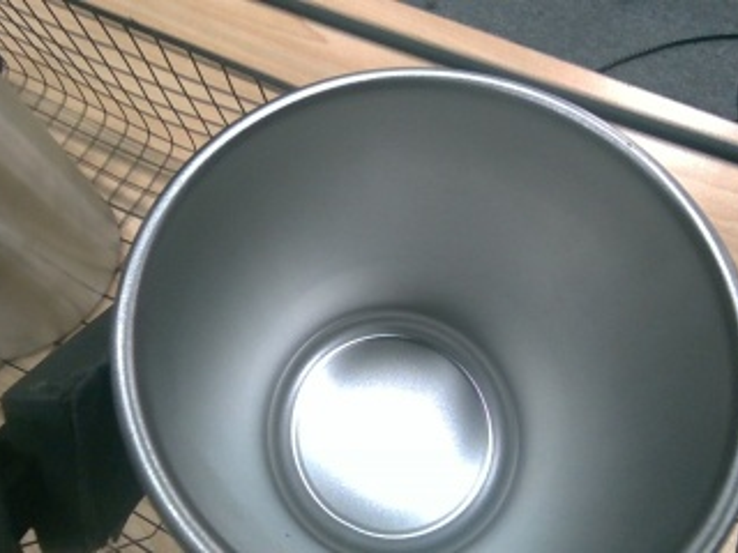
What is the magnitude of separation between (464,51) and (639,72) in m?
1.093

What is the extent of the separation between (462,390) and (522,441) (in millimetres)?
19

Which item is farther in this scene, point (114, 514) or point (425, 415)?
point (425, 415)

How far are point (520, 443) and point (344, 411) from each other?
38mm

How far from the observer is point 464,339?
0.372 feet

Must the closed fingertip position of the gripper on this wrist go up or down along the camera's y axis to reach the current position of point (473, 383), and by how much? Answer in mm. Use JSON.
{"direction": "down", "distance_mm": 18}

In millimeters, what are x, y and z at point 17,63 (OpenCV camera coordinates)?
(-185, -112, 262)

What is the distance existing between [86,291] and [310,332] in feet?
0.439

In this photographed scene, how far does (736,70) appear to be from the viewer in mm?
1130

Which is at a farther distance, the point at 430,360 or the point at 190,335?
the point at 430,360

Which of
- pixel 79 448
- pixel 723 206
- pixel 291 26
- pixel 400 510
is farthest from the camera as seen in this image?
pixel 291 26

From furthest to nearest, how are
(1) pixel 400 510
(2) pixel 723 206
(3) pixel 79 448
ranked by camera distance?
(2) pixel 723 206 > (1) pixel 400 510 > (3) pixel 79 448

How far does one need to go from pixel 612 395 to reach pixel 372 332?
0.180ft

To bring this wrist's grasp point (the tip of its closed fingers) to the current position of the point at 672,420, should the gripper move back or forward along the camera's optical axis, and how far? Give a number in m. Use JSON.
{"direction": "back", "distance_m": 0.041}

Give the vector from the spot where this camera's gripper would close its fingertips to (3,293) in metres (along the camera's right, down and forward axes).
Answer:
(-0.132, -0.001, 0.055)

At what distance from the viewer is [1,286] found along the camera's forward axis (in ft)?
0.540

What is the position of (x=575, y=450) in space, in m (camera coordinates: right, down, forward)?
(0.036, 0.031, 0.088)

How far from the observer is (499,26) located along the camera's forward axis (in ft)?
3.915

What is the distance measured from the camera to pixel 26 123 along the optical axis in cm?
15.5

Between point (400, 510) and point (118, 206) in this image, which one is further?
point (118, 206)

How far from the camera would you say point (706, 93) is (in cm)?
110.6

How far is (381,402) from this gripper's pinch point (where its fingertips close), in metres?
0.023

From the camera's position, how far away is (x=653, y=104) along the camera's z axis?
249mm

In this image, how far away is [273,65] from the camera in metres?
0.262

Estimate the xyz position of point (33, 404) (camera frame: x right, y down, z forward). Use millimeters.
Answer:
(-40, 15, 59)

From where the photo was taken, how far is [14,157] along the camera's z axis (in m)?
0.150
